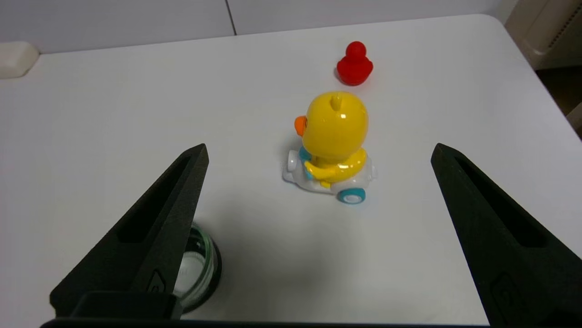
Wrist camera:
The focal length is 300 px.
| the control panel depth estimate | Control panel not visible |
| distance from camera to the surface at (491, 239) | 0.079 m |
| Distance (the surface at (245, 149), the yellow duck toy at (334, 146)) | 0.153 m |
